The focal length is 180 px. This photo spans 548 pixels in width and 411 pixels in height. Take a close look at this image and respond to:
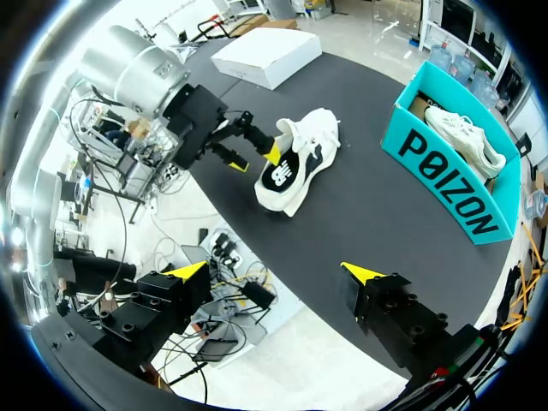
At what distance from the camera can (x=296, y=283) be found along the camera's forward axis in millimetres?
376

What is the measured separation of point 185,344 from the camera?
3.809ft

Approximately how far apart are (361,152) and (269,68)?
0.378 metres

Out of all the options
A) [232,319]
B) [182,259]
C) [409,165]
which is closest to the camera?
[409,165]

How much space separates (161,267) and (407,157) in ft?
6.471

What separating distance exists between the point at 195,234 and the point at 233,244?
48.7 cm

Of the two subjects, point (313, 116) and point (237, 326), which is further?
point (237, 326)

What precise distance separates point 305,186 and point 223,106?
0.780ft

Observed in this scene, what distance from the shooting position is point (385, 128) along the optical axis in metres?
0.393

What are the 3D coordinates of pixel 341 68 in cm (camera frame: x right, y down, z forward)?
(23.3, -47.6, 48.3)

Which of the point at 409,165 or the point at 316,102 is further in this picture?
the point at 316,102

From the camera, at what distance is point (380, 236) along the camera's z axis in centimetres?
34.5

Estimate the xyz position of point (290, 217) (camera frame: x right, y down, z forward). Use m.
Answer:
(0.035, 0.034, 0.417)

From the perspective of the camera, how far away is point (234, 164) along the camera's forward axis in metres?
0.349

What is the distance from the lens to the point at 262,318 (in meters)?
0.890

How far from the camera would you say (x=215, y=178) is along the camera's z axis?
1.671 feet

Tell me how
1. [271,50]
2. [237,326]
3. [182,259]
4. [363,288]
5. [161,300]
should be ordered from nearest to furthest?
[161,300] → [363,288] → [271,50] → [237,326] → [182,259]

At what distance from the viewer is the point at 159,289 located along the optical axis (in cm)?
6.7

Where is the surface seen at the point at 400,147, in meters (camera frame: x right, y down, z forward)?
(0.279, -0.122, 0.323)

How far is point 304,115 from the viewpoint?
0.473m

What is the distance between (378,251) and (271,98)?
0.541 m

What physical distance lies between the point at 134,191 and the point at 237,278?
5.092 ft

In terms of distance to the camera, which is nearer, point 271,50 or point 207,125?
point 207,125
